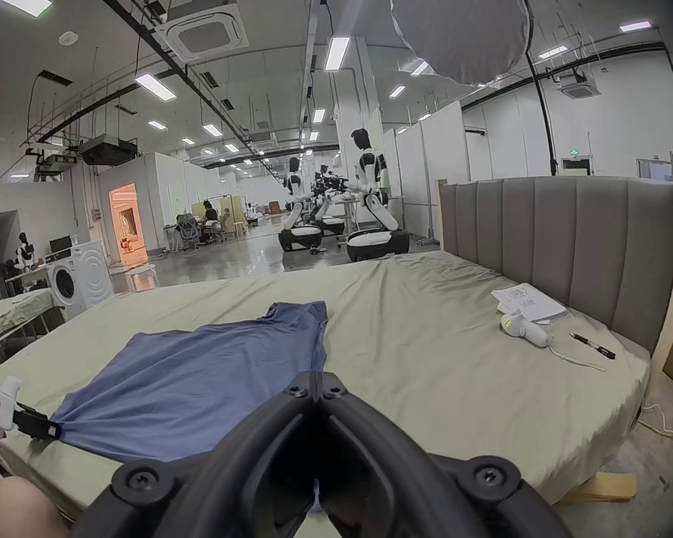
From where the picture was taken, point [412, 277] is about 94.5 centimetres away.
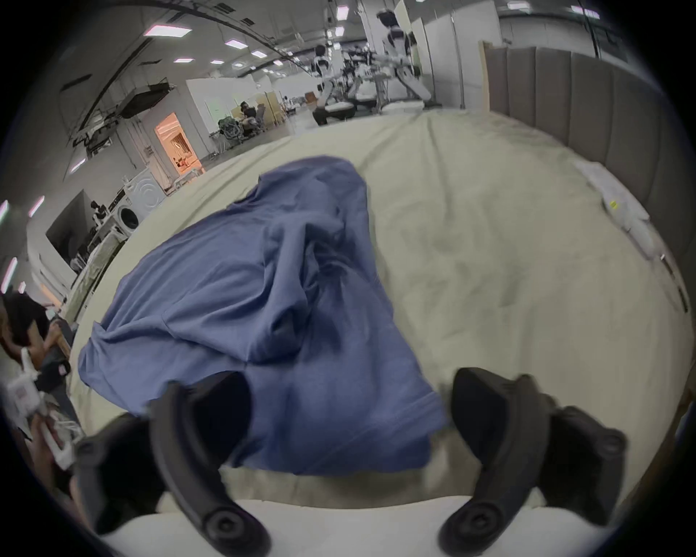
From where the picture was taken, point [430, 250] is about 15.8 centimetres away.
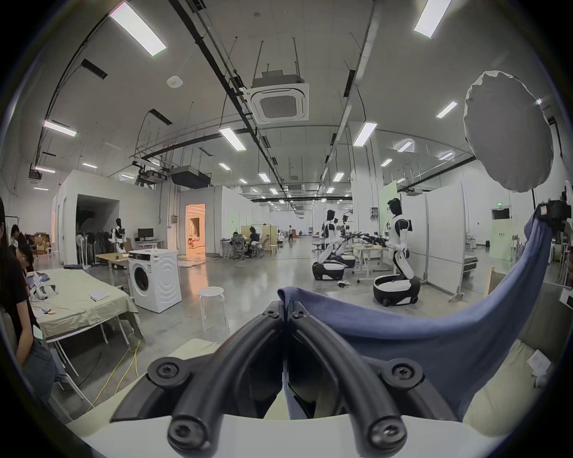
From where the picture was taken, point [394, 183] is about 301.3 centimetres away.
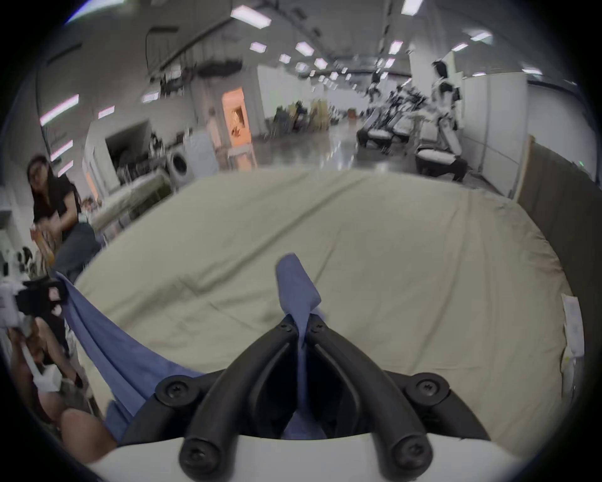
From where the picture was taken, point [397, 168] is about 220.2 centimetres away.
